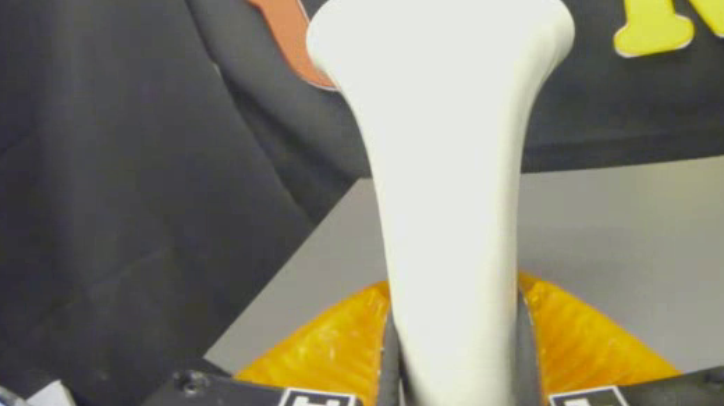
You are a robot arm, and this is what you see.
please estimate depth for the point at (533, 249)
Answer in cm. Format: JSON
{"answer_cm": 34.0}
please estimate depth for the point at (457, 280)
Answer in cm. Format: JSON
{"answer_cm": 11.7}
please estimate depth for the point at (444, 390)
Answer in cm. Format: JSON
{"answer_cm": 10.9}
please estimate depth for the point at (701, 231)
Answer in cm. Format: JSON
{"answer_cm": 27.3}
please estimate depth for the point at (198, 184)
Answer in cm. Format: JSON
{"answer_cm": 95.7}
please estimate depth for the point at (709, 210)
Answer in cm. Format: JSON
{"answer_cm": 28.5}
